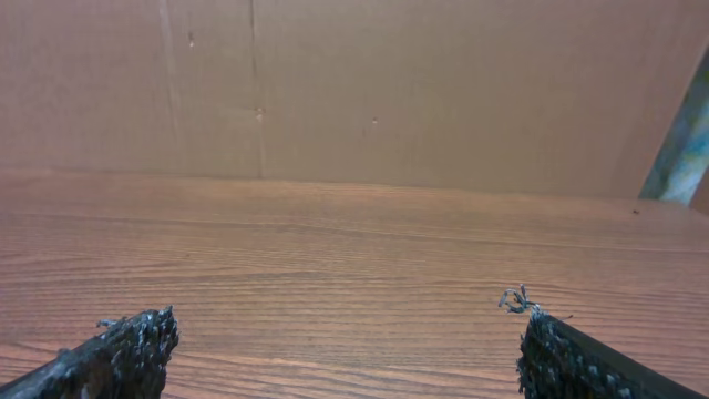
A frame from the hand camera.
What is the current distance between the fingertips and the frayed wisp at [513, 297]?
34.0 centimetres
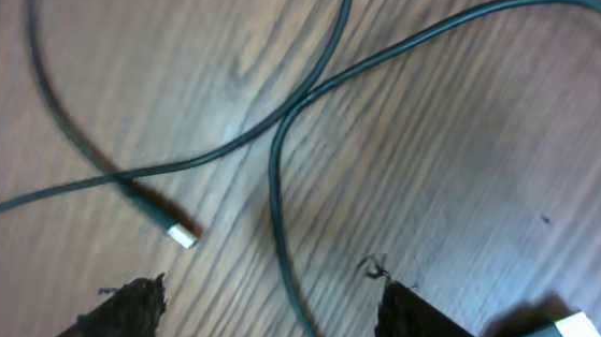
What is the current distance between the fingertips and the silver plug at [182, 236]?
8.3 centimetres
